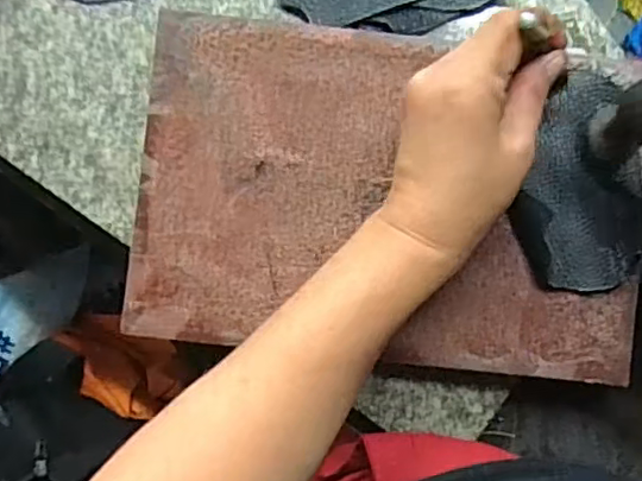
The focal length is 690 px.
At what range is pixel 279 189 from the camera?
15.38 inches

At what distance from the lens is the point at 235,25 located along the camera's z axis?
402 mm

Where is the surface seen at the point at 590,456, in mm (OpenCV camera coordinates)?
(164, 132, 390)

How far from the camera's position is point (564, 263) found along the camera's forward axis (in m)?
0.362

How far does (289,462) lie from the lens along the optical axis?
30.1 cm

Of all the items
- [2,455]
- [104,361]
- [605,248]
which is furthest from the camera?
[104,361]

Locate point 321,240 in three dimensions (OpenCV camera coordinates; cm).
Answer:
(0.3, 0.1, 38.6)

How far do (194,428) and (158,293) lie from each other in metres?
0.117

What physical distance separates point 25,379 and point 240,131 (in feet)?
1.080

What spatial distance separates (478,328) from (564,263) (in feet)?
0.193

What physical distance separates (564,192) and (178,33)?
22.9 cm

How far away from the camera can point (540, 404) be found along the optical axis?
402mm

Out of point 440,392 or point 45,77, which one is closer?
point 440,392

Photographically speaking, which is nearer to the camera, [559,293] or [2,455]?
[559,293]

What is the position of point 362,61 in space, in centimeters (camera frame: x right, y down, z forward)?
(2.5, -9.8, 39.1)

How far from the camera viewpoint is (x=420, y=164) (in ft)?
1.045

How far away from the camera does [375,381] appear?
398 mm

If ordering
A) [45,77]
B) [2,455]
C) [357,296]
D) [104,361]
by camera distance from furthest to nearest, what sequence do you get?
1. [104,361]
2. [2,455]
3. [45,77]
4. [357,296]

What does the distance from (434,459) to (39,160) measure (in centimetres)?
28.6

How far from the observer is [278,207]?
0.390 meters

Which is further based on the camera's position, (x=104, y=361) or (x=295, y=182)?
(x=104, y=361)

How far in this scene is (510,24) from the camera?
305 mm

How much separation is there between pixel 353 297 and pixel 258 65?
15.6 cm
